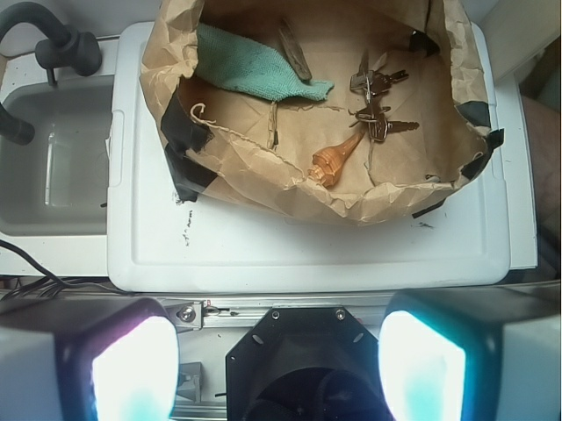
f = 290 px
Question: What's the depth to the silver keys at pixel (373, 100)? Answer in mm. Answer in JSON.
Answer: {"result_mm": 290}

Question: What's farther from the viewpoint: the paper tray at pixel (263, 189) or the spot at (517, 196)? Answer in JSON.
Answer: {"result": "spot at (517, 196)"}

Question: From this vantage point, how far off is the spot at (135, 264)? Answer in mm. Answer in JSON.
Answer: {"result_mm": 285}

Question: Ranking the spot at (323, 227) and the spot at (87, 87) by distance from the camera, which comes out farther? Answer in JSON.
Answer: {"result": "spot at (87, 87)"}

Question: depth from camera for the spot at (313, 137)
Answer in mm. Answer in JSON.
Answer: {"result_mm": 297}

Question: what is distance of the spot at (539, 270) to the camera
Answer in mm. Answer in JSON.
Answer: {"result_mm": 276}

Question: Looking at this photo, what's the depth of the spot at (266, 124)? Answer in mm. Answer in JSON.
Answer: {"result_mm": 295}

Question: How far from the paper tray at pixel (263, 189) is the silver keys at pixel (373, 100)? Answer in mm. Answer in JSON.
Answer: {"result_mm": 184}

